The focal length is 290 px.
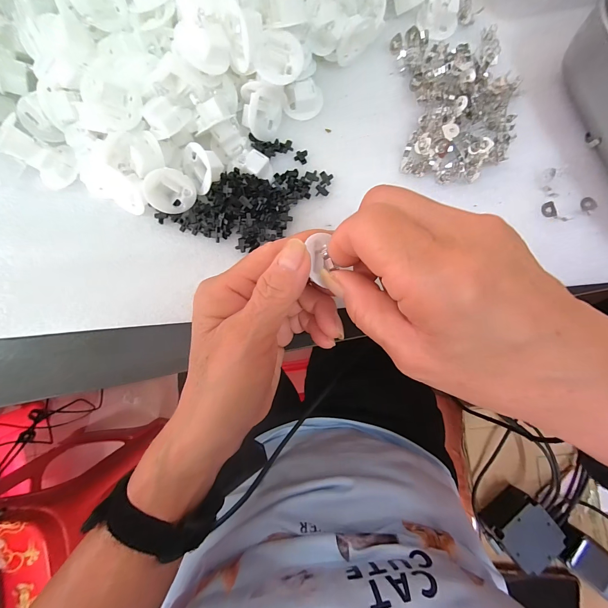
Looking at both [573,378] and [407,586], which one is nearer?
[573,378]

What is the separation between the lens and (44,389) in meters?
0.214

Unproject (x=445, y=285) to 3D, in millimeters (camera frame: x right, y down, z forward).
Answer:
(47, -6, 96)

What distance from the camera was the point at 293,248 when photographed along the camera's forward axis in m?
0.151

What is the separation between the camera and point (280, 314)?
5.80 inches

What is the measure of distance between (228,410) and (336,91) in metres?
0.246

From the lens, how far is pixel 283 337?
0.200 m

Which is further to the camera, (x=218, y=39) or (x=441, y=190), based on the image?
(x=441, y=190)

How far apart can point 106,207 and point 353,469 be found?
0.302 metres

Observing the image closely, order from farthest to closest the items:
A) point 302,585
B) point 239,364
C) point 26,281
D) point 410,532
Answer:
point 410,532, point 26,281, point 302,585, point 239,364

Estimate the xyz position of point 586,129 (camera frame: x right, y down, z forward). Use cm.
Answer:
(21.9, -13.6, 22.6)

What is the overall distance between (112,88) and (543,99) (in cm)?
31.8

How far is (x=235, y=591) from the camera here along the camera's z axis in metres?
0.199

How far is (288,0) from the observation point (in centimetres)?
17.8

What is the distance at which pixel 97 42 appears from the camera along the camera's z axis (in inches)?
7.79

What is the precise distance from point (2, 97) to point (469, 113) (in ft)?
1.127

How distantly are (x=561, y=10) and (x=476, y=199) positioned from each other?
167 millimetres

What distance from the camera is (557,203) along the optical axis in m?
0.222

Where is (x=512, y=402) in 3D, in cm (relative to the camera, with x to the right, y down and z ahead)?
(8.0, 3.8, 11.2)

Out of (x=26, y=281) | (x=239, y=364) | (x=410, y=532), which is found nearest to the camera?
(x=239, y=364)

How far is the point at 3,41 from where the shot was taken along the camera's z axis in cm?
19.9

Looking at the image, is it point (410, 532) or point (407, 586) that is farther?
point (410, 532)

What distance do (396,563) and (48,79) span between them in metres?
0.405
